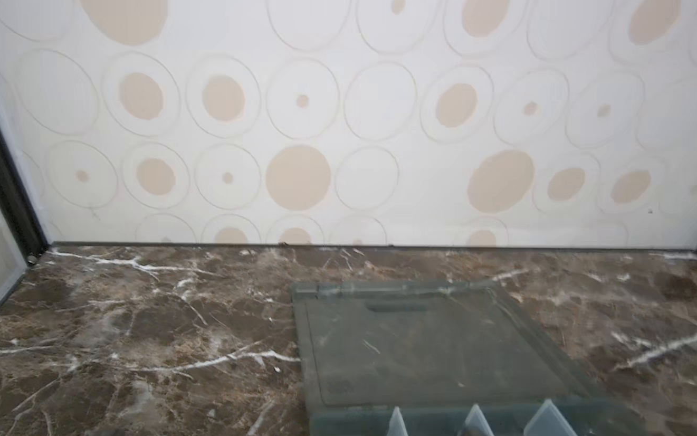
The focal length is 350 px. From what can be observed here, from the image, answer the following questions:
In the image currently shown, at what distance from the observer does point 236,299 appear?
1.531ft

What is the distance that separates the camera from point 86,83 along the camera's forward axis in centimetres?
44.2

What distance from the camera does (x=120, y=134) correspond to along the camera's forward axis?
18.98 inches

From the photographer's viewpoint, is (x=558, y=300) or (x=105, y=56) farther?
(x=558, y=300)

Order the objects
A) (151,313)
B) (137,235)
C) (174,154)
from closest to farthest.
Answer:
(151,313), (174,154), (137,235)

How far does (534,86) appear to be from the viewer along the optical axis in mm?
572

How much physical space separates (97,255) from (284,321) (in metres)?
0.318

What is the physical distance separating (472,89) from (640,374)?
1.287ft

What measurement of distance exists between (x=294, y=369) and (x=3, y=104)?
20.30 inches

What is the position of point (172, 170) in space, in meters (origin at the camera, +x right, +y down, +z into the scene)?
(-0.275, -0.069, 0.522)

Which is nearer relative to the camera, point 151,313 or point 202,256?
point 151,313

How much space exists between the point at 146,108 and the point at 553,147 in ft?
2.021

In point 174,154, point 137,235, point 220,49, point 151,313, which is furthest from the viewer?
point 137,235

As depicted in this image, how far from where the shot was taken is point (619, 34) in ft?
1.830

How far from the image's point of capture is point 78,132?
1.534 ft

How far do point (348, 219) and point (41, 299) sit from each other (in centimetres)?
46.7

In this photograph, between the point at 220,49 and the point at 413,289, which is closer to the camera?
the point at 220,49

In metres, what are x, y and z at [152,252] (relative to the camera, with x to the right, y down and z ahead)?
(-0.312, 0.051, 0.521)

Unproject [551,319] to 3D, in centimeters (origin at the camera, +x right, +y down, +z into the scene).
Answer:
(26.9, 13.1, 52.9)

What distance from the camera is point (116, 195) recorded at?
20.55 inches

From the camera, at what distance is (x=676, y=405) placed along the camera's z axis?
1.452 ft

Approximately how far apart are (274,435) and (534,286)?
44.0 cm

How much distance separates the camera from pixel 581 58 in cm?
56.5
